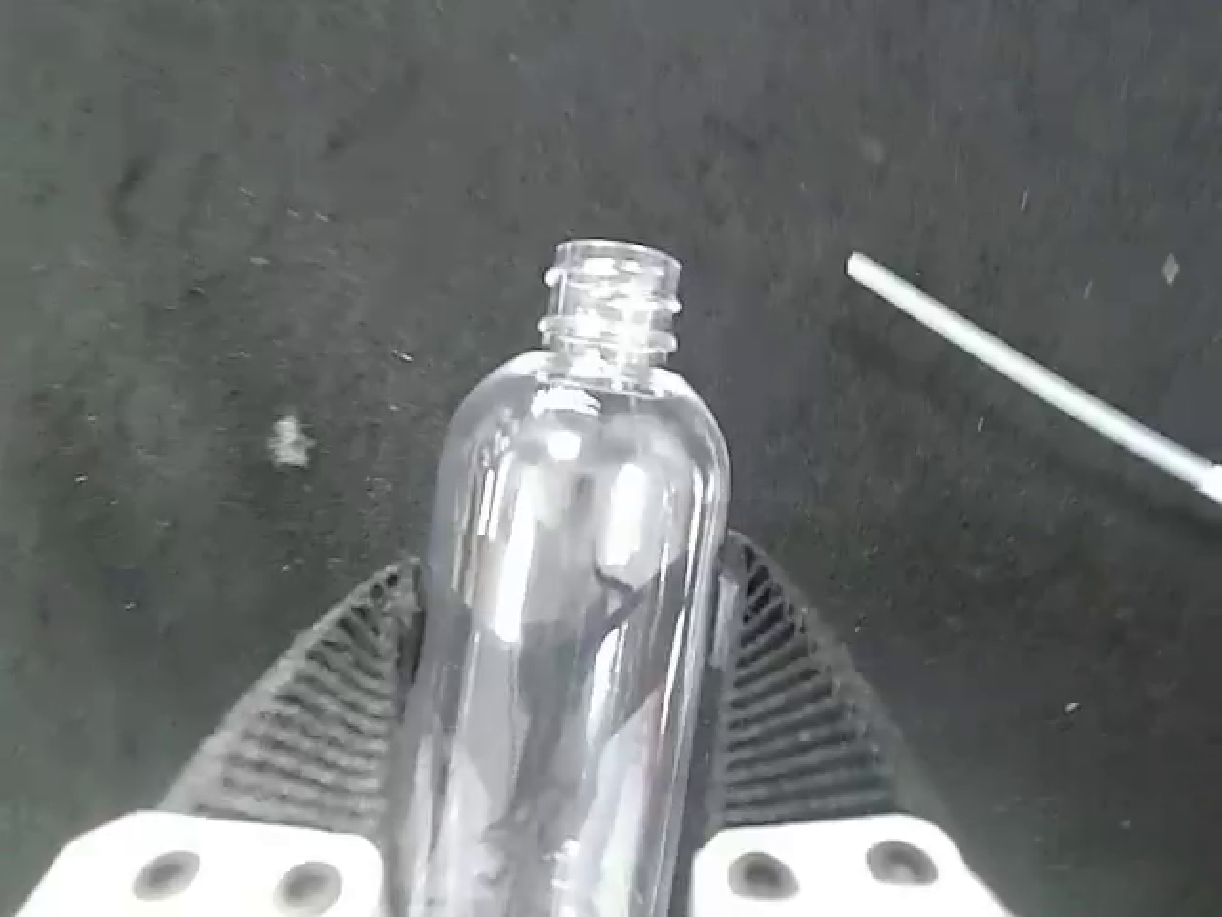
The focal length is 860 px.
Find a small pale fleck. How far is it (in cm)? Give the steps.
Position in the image: (291, 447)
Opposite edges: (291, 415), (291, 467)
Size in the image = 467 - 415 = 52 px
Actual size ~ 1.2 cm
Depth = focal length * actual size / size in the image = 860 * 1.2 / 52 = 19.8 cm
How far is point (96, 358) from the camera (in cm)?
21.6
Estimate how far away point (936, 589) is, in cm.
18.7
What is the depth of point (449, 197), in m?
0.197
